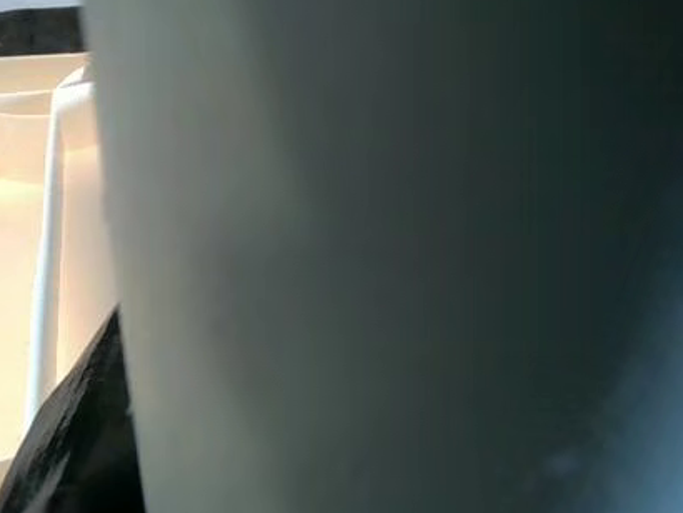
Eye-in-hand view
please estimate depth for point (285, 508) -> I'd say 52 millimetres.
What is the true 3D distance from point (435, 234) to point (285, 508)? -> It's about 24 millimetres.
How far into the scene is point (660, 358), counting from the camera? -> Depth: 47 millimetres.
Point (450, 224): less than 78 millimetres from camera? (Y/N) -> Y
